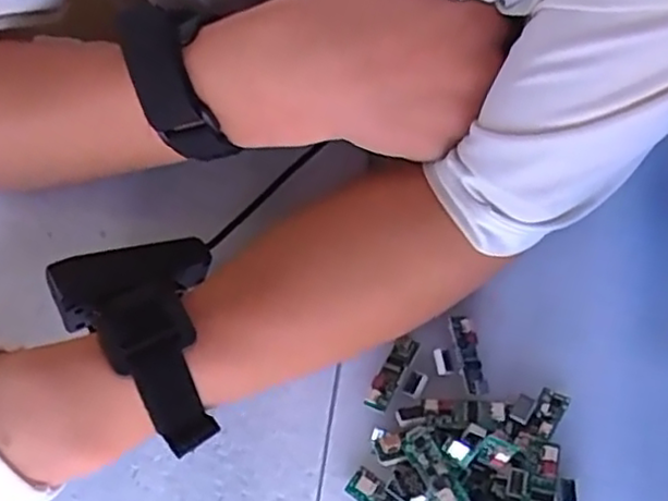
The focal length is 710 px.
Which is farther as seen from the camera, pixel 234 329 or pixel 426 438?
pixel 426 438

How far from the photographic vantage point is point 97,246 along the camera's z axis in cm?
36.8

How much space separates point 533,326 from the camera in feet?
1.19

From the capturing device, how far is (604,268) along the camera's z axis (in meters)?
0.37

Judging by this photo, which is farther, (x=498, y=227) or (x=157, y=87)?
(x=498, y=227)

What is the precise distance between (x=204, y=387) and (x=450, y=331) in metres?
0.13

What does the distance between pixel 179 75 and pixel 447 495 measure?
213 mm

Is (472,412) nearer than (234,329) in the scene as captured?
No

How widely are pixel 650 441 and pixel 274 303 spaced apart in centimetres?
20.0

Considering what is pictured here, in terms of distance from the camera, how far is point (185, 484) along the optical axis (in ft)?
1.12

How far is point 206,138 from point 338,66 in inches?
2.47

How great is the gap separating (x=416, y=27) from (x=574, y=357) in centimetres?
18.7

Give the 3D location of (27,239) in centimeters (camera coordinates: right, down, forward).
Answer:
(-16.0, -0.6, 36.9)

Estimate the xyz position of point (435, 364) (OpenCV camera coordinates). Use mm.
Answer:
(50, 56, 348)

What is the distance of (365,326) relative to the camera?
305 mm

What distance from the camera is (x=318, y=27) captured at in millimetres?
259

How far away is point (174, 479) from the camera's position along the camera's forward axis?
0.34 m

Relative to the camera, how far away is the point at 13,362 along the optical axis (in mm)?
284

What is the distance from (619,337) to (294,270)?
17.8cm

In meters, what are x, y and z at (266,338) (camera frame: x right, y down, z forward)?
(-0.028, 0.036, 0.292)

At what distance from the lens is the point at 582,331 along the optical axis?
0.36 m

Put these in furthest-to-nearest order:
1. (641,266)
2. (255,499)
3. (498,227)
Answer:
(641,266), (255,499), (498,227)

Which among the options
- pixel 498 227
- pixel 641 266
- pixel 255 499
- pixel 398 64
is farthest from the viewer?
pixel 641 266
